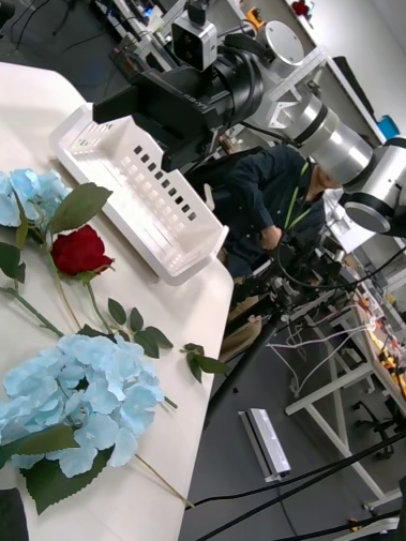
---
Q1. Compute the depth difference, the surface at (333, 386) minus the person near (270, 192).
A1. Approx. 1.00 m.

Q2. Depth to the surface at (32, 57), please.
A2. Approx. 3.03 m.

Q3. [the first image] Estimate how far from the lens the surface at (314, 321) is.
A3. Approx. 4.04 m.

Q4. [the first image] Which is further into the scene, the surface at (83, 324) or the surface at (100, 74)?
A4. The surface at (100, 74).

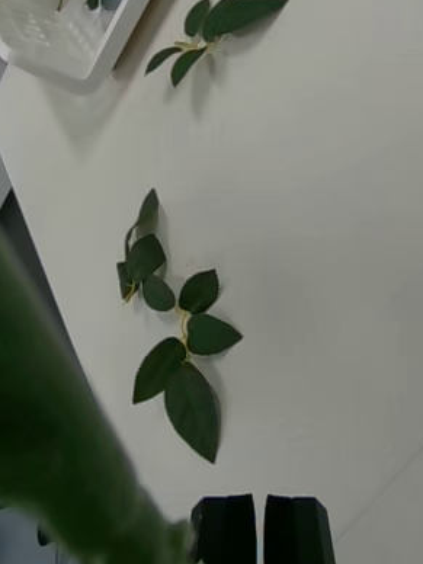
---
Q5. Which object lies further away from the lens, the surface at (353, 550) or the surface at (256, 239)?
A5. The surface at (256, 239).

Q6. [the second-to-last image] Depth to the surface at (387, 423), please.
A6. Approx. 3.63 m.

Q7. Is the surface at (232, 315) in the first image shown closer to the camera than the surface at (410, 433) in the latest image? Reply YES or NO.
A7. NO.

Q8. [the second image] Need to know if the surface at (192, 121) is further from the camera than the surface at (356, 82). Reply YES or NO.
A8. YES.

